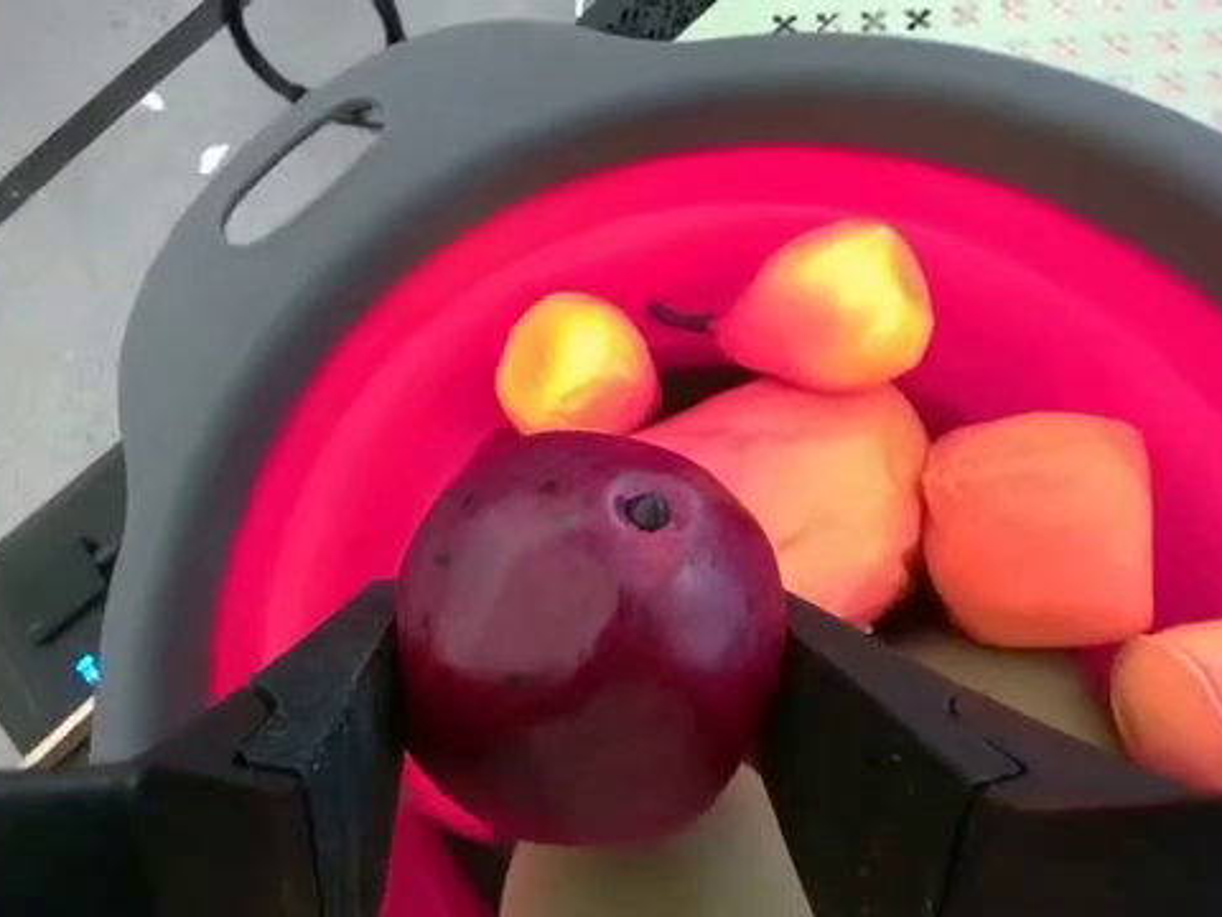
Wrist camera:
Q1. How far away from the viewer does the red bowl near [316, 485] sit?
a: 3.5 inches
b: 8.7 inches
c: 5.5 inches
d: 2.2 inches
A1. c

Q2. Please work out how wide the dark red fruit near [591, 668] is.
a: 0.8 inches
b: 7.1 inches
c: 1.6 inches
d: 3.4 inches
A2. c

